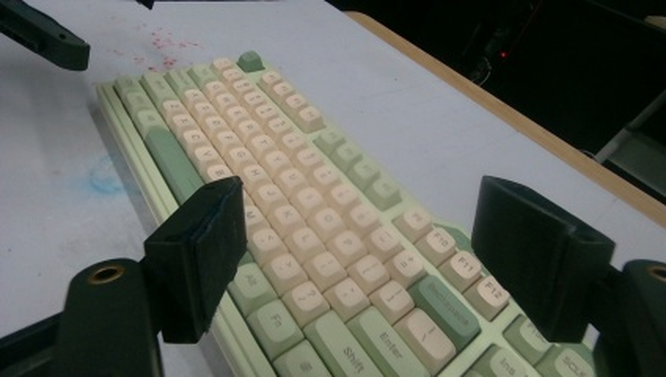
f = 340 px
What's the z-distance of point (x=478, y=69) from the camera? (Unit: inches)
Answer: 69.9 inches.
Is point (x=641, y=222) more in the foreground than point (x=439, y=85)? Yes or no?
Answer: Yes.
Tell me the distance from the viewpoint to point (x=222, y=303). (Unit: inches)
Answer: 6.3 inches.
